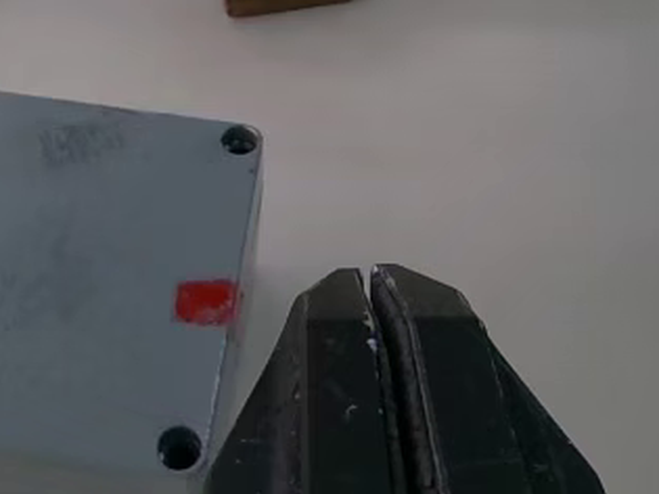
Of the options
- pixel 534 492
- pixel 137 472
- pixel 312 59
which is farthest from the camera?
pixel 312 59

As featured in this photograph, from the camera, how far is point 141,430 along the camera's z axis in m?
0.134

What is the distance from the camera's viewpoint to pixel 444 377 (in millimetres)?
71

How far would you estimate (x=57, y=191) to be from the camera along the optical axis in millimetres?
157

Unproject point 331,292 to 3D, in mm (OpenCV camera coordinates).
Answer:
(0, 5, 86)

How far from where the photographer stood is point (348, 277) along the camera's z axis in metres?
0.090

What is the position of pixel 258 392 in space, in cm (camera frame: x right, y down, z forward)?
(-0.6, 1.3, 7.4)

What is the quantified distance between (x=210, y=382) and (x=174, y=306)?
1.6 centimetres

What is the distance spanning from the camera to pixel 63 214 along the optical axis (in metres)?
0.155

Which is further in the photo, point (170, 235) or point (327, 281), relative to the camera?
point (170, 235)

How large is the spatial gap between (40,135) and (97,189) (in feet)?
0.060

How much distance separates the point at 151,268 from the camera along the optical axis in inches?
5.90

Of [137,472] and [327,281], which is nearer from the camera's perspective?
[327,281]

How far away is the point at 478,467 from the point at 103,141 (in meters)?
0.122

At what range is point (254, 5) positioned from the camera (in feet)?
0.874

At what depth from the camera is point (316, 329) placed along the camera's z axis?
0.253 ft

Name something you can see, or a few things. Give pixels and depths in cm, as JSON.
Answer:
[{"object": "lid", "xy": [47, 264], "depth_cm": 14.8}]
